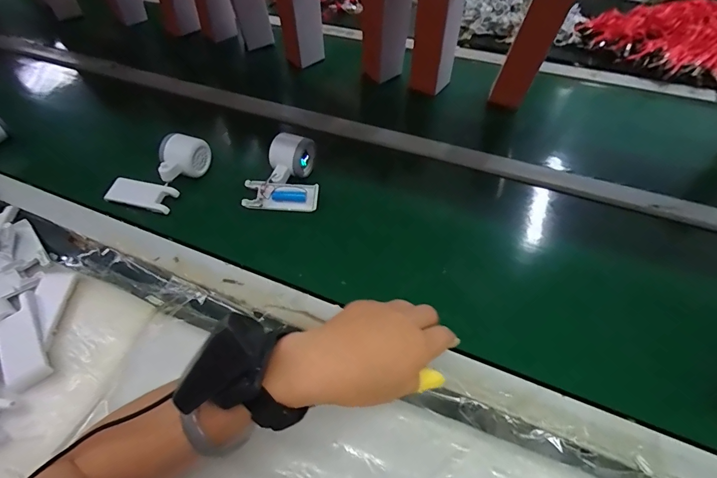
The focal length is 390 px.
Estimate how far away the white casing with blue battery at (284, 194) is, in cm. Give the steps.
Endpoints: (241, 200), (317, 205)
Actual size ≈ 10.9 cm
Apparent size = sqrt((317 - 241)^2 + (205 - 200)^2) = 76 px
Distance = focal length * actual size / apparent size = 390 * 10.9 / 76 = 55.9 cm
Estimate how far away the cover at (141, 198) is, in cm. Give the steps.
Endpoints: (113, 182), (177, 198)
Actual size ≈ 9.4 cm
Apparent size = sqrt((177 - 113)^2 + (198 - 182)^2) = 66 px
Distance = focal length * actual size / apparent size = 390 * 9.4 / 66 = 55.5 cm
